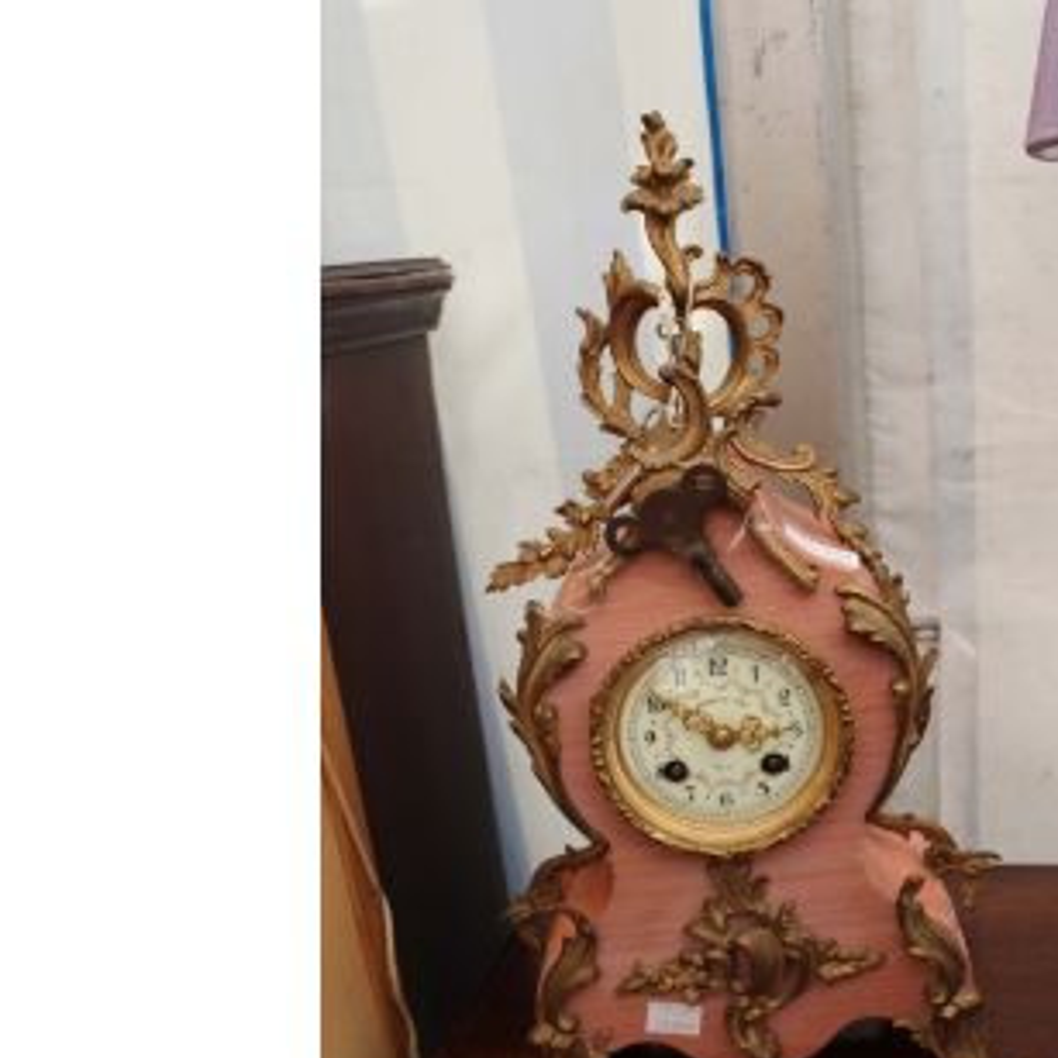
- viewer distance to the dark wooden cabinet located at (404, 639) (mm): 983
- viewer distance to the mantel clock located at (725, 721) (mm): 802
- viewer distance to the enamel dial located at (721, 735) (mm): 802
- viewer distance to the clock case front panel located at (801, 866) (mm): 825
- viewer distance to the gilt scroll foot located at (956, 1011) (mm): 827
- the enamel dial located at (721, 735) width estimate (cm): 10.5
